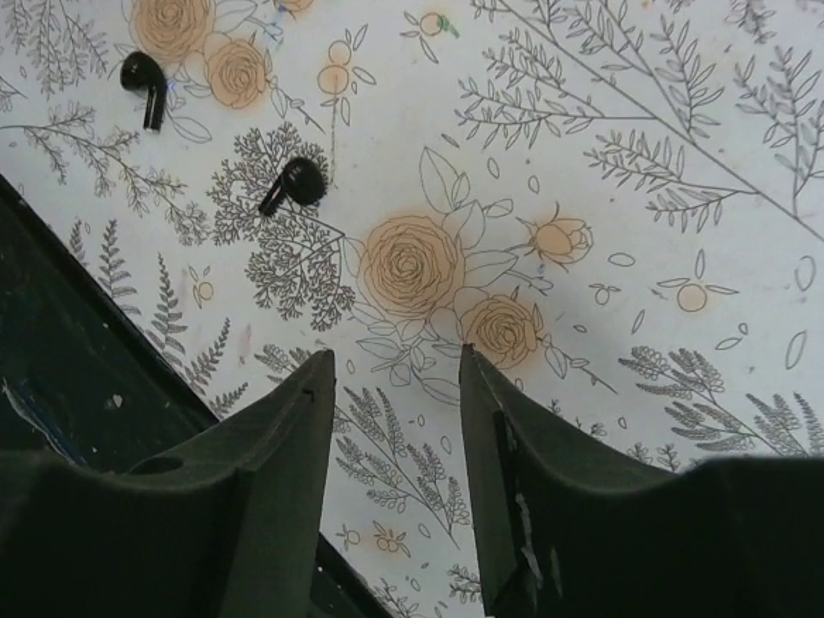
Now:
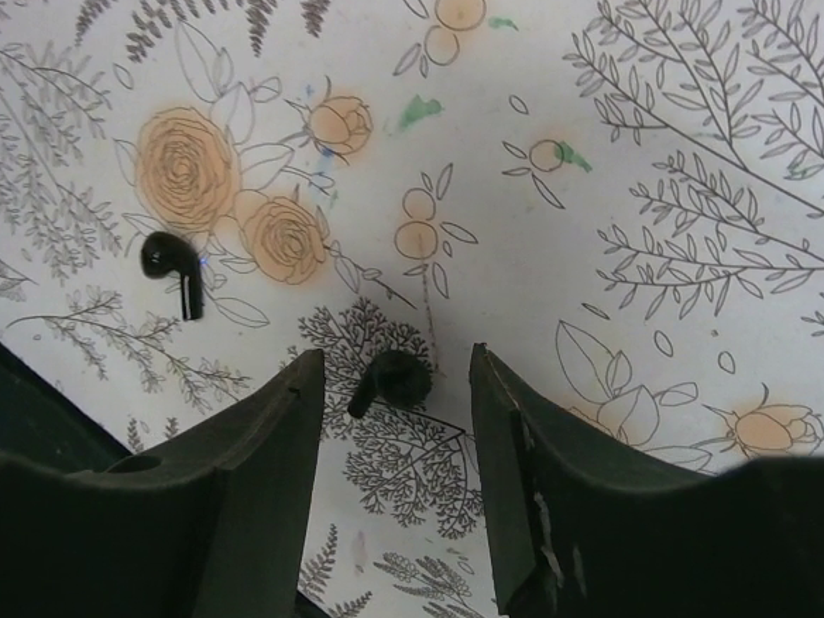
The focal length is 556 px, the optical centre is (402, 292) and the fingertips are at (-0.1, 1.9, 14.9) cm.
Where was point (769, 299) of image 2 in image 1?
[564, 138]
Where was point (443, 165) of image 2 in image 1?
[361, 25]
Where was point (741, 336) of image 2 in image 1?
[544, 164]
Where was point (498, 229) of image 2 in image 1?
[391, 75]
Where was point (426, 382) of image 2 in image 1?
[321, 187]
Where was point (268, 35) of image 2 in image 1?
out of view
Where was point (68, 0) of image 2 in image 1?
out of view
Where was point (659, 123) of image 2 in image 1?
[506, 8]
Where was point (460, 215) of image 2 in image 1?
[367, 62]
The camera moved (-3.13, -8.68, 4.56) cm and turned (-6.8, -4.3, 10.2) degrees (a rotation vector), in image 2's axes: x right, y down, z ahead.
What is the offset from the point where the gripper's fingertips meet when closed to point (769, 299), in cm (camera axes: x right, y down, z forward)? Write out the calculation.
Match in image 1: (564, 138)
Lens distortion: small
With the camera's turn undone = (564, 138) rotated by (6.8, 4.3, -10.2) degrees = (580, 27)
Shift in y = 27 − 299 = -272 px
Pixels from centre = 27 − 292 = -265 px
Depth = (focal length × move down − pixels from centre × move ahead) ÷ shift = (556 × (-8.68) − (-265) × 4.56) ÷ (-272) = (-4826.08 − (-1208.4)) ÷ (-272) = -3617.68 ÷ (-272) = 13.3 cm
Right of the camera = (x − centre x) × depth ÷ focal length = (769 − 402) × 13.3 ÷ 556 = 8.8 cm
Down from the camera = (y − centre y) × depth ÷ focal length = (299 − 292) × 13.3 ÷ 556 = 0.2 cm
From the fingertips = (right, down, depth) − fingertips = (8.8, 0.2, 13.3) − (-0.1, 1.9, 14.9) = (8.9, -1.7, -1.6) cm
Between the fingers? no
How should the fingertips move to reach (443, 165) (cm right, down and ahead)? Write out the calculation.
Match in image 1: (361, 25)
Lens distortion: small
With the camera's turn undone = (361, 25) rotated by (6.8, 4.3, -10.2) degrees = (346, -50)
Shift in y = -50 − 165 = -215 px
Pixels from centre = -50 − 292 = -342 px
Depth = (focal length × move down − pixels from centre × move ahead) ÷ shift = (556 × (-8.68) − (-342) × 4.56) ÷ (-215) = (-4826.08 − (-1559.52)) ÷ (-215) = -3266.56 ÷ (-215) = 15.2 cm
Right of the camera = (x − centre x) × depth ÷ focal length = (443 − 402) × 15.2 ÷ 556 = 1.1 cm
Down from the camera = (y − centre y) × depth ÷ focal length = (165 − 292) × 15.2 ÷ 556 = -3.5 cm
From the fingertips = (right, down, depth) − fingertips = (1.1, -3.5, 15.2) − (-0.1, 1.9, 14.9) = (1.2, -5.4, 0.3) cm
Between the fingers? no
